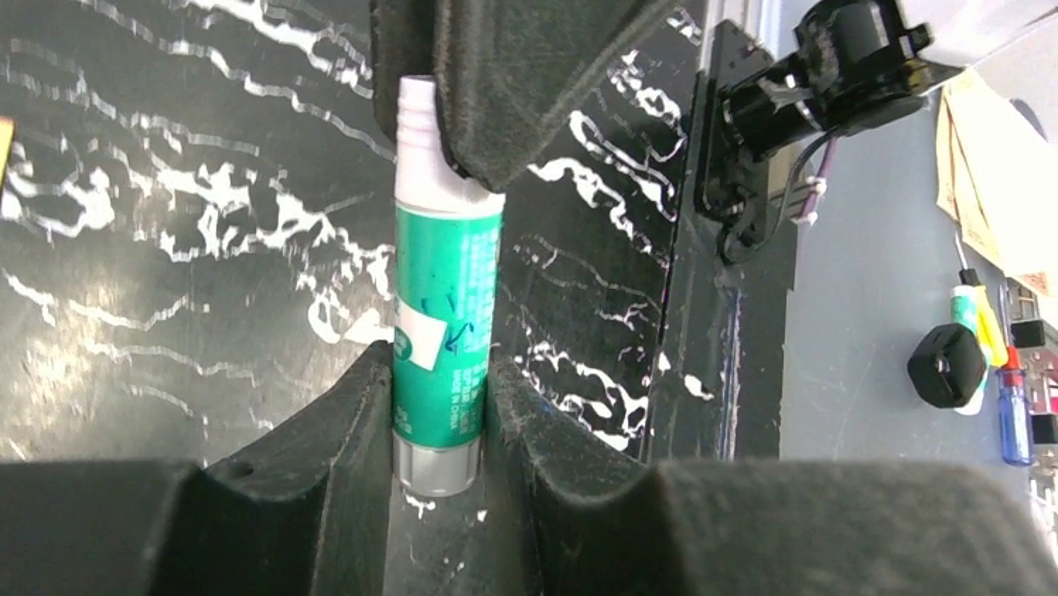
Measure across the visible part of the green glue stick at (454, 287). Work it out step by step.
Real span ≈ 1.8 cm
Edges: (397, 287), (496, 287)
Span in the image = 496 − 397 = 99 px
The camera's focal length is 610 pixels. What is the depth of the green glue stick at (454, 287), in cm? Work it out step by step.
Depth = focal length × real span / span in the image = 610 × 1.8 / 99 = 11.1 cm
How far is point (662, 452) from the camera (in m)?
0.374
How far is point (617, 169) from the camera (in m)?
0.418
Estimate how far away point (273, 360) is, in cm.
27.4
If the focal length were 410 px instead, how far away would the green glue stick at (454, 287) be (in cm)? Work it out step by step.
Depth = focal length × real span / span in the image = 410 × 1.8 / 99 = 7.5 cm
